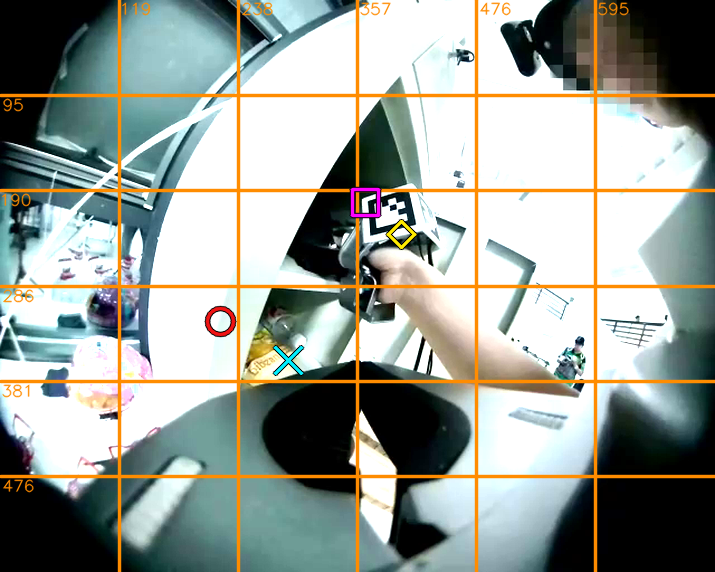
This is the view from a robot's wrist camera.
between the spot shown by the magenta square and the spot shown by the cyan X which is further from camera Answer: The spot shown by the cyan X.
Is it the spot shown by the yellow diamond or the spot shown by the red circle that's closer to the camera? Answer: It's the spot shown by the red circle.
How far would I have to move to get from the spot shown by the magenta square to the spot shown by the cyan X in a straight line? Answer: Straight line: 0.333 m.
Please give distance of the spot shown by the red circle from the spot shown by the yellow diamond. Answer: About 0.165 m, straight-line.
